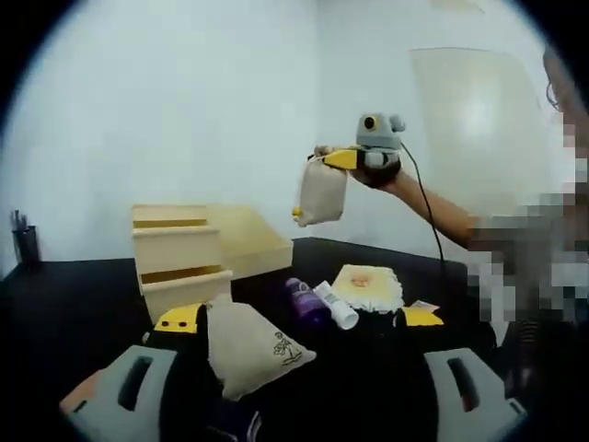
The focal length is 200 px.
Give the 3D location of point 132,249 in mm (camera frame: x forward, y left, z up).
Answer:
(368, 435, -72)

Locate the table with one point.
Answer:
(73, 304)

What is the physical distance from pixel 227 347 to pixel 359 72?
102.0 cm

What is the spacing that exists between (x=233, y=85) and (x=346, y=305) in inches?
27.26

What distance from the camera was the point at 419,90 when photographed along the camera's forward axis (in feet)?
1.716

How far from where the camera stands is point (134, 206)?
213 millimetres

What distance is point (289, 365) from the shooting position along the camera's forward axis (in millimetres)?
129

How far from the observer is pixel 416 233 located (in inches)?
24.14

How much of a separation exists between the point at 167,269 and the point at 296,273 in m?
0.275

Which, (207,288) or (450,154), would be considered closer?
(207,288)

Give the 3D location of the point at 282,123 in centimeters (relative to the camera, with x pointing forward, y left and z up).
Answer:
(69.4, 6.0, 38.0)

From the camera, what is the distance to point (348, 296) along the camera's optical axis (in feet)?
0.936

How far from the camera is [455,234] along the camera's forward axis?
30.8 centimetres

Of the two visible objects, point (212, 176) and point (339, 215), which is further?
point (212, 176)

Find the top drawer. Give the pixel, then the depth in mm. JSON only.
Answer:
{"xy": [175, 247], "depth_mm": 216}

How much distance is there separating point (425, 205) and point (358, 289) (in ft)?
0.694

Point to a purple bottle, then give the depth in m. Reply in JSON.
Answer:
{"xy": [306, 302], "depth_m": 0.242}

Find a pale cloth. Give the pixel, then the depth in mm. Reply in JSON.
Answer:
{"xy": [368, 287], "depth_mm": 306}

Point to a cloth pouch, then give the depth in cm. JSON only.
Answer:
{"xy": [321, 193], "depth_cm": 25.3}

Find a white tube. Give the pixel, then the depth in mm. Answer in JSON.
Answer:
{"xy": [336, 306], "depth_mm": 240}

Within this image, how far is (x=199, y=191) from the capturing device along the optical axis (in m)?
0.505

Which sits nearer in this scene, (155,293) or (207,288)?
(155,293)

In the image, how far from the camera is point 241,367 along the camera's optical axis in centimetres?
11.1
